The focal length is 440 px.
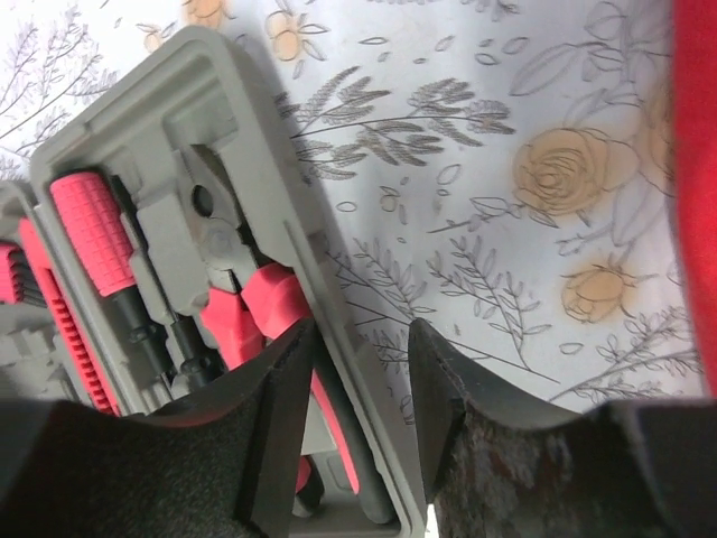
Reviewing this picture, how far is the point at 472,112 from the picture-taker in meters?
0.14

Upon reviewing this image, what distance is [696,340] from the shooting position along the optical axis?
13.0cm

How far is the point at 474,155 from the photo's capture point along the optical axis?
141mm

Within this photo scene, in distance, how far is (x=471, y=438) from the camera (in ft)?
0.20

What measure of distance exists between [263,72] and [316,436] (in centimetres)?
14.4

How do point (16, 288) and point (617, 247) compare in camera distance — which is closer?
point (617, 247)

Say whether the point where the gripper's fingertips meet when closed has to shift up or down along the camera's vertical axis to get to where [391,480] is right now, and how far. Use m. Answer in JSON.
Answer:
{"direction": "down", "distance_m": 0.063}

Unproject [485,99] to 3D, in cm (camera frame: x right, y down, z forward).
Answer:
(3.8, -5.4, 13.6)

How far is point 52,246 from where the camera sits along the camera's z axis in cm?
20.1

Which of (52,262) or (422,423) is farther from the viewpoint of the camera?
(52,262)

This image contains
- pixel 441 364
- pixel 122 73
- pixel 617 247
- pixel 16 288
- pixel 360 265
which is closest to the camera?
pixel 441 364

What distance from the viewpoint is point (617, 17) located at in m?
0.12

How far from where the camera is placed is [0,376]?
273 millimetres

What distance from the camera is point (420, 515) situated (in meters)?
0.18

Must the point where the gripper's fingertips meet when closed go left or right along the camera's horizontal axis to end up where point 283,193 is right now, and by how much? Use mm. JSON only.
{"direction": "left", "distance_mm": 25}

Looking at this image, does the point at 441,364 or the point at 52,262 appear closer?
the point at 441,364

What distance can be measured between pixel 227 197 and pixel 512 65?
10.2cm

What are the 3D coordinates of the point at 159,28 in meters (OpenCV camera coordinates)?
(-0.082, -0.099, 0.175)

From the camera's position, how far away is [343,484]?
0.19 metres

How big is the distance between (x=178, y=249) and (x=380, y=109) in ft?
0.31

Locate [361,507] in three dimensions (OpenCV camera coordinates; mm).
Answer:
(-1, 96, 179)

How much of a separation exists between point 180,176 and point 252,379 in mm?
104

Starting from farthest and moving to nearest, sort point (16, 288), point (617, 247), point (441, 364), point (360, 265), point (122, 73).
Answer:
point (16, 288)
point (122, 73)
point (360, 265)
point (617, 247)
point (441, 364)

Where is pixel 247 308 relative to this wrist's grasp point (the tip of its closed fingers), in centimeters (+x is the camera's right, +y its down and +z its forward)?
(-4.3, -0.5, 1.6)

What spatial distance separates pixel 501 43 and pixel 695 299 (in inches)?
3.61

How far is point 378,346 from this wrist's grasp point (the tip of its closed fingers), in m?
0.03

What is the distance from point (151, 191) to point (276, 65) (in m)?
0.07
